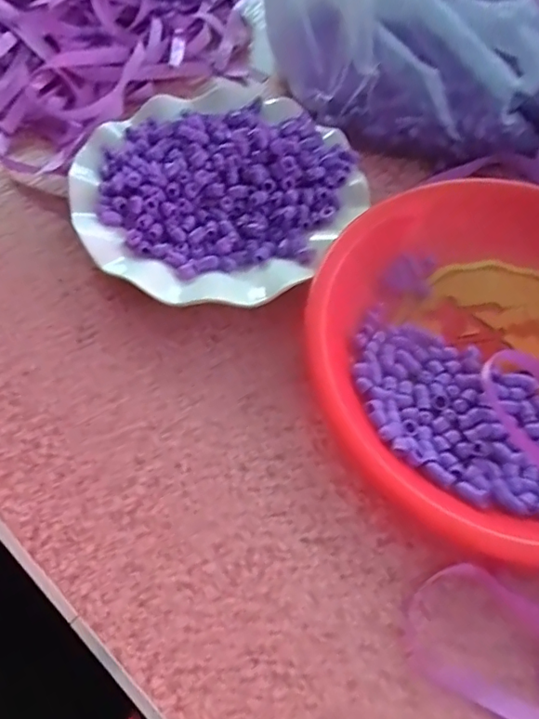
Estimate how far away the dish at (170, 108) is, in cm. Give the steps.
Edge pixels: (67, 192), (369, 192)
Actual size: about 19.8 cm
Size in the image = 369 - 67 = 302 px
Focal length: about 540 px
Distance from the camera = focal length * actual size / size in the image = 540 * 19.8 / 302 = 35.4 cm
